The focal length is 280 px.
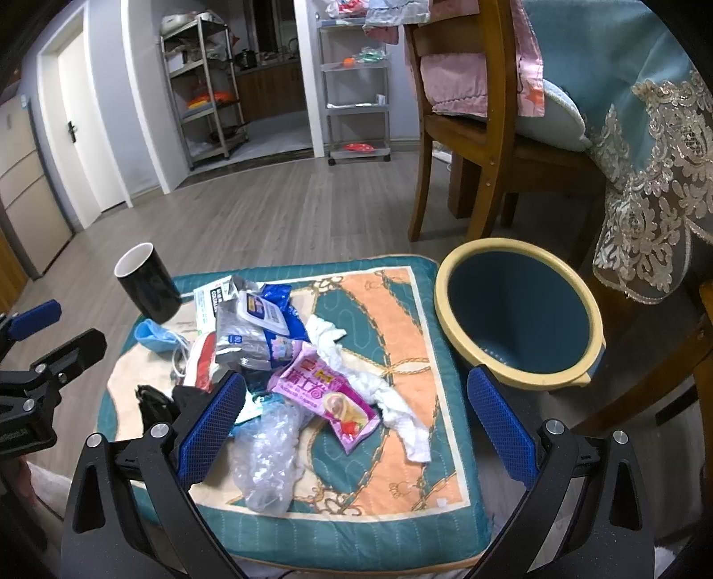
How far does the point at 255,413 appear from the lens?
24.7cm

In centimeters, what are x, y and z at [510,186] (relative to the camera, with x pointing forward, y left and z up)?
(38.2, -25.5, 17.9)

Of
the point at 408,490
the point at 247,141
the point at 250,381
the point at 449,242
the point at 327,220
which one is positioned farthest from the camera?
the point at 247,141

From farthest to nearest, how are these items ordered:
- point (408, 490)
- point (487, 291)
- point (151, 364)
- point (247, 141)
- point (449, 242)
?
point (247, 141) → point (449, 242) → point (487, 291) → point (151, 364) → point (408, 490)

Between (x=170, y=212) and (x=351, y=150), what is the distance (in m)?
1.08

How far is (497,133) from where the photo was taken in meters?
0.32

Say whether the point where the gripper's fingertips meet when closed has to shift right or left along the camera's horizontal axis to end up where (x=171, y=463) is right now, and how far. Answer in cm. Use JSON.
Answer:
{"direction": "left", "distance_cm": 5.3}

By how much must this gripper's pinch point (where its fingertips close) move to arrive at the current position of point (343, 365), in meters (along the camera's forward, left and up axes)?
(0.181, 0.017, -0.047)

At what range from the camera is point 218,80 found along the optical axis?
5.848ft

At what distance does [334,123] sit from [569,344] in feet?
5.04

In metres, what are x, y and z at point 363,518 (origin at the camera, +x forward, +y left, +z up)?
(0.187, -0.006, -0.203)

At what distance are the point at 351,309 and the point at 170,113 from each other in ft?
7.09

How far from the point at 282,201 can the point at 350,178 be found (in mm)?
347

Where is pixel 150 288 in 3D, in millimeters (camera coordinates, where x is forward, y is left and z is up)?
(330, 312, 8)

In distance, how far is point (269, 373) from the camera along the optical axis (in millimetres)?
257

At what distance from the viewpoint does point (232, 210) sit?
1122 millimetres

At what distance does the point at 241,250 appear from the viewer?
0.89 meters

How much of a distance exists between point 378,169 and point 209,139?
5.574 ft

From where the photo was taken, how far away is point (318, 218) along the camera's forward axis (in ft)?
3.23

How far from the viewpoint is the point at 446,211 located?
96.3 centimetres

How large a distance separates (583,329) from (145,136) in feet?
7.25

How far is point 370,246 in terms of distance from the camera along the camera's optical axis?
84.4 centimetres

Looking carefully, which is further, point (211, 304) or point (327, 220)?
point (327, 220)

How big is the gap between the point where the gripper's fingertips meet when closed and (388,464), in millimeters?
163

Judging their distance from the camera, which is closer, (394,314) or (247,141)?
(394,314)

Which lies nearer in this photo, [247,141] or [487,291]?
[487,291]

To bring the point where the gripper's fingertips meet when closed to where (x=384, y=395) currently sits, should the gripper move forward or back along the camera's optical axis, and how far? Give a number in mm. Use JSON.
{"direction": "forward", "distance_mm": 130}
